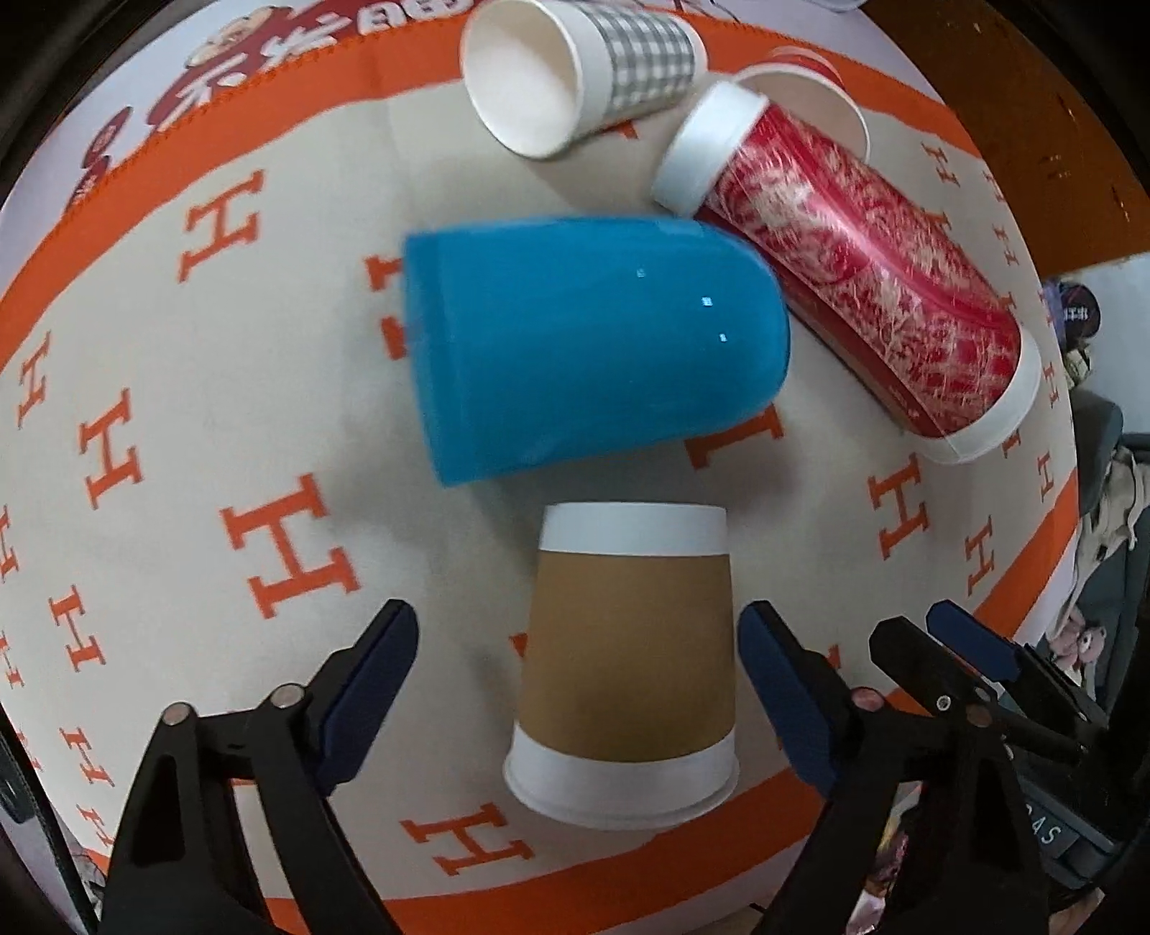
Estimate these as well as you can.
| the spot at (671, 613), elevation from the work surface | 6 centimetres |
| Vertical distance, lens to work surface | 16 centimetres |
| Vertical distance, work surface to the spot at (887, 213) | 8 centimetres |
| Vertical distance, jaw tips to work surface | 4 centimetres |
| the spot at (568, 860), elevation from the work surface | 0 centimetres |
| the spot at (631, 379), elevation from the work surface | 6 centimetres |
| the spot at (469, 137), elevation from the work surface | 0 centimetres |
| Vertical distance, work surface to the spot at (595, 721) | 7 centimetres |
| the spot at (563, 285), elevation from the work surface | 7 centimetres |
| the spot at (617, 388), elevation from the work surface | 5 centimetres |
